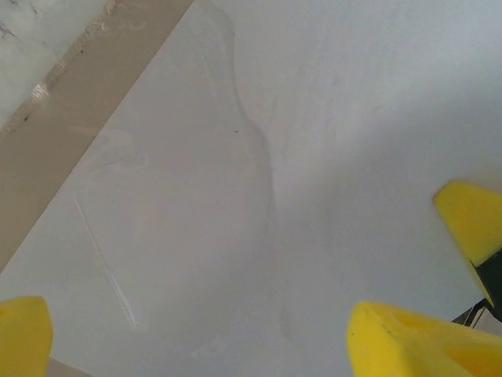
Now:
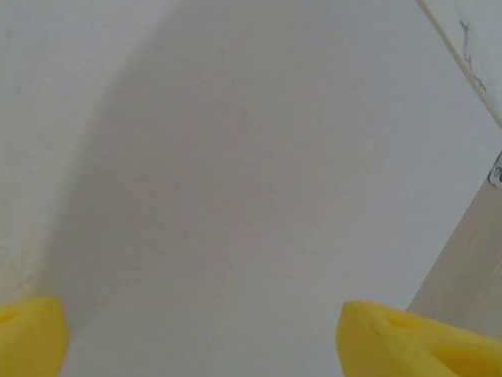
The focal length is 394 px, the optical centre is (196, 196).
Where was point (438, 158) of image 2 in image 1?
out of view
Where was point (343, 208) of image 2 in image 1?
[485, 121]
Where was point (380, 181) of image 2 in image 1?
[501, 113]
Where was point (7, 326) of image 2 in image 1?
on the gripper
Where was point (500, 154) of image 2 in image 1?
out of view
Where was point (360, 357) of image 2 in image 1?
on the gripper
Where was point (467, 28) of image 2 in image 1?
out of view
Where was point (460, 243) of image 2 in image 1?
out of view
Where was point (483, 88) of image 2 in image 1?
out of view
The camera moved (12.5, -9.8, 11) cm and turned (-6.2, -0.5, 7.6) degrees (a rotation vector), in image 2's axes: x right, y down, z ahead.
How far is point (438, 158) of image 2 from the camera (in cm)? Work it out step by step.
Match in image 1: out of view, so can't triangulate
Depth ≈ 13.2 cm
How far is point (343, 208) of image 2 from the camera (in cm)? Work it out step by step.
Match in image 1: (485, 121)
Lens distortion: small
Without the rotation = (485, 121) rotated by (6.2, 0.5, -7.6) degrees = (484, 35)
Disparity in y = 35 - 208 = -173 px
Pixels from centre = 35 - 196 = -161 px
Depth = (focal length · move down - pixels from centre · move ahead) / disparity = (394 · (-9.8) - (-161) · 11) / (-173) = (-3861.2 - (-1771)) / (-173) = -2090.2 / (-173) = 12.1 cm
